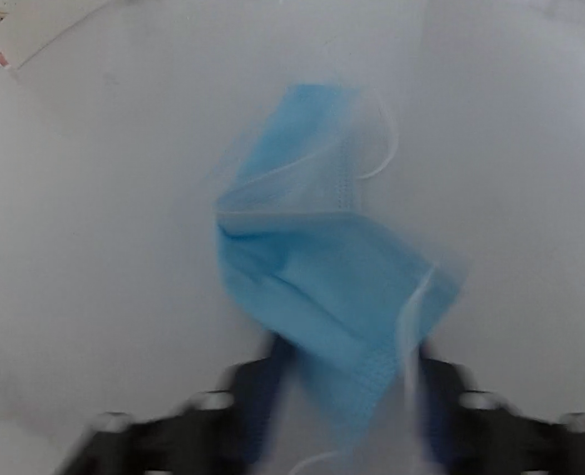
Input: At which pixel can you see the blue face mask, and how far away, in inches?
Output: (330, 280), 4.2 inches
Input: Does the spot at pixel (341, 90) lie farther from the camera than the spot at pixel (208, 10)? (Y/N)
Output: N
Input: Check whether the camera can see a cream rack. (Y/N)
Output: N
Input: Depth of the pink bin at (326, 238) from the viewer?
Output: Not found
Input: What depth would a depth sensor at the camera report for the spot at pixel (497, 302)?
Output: 4.7 inches
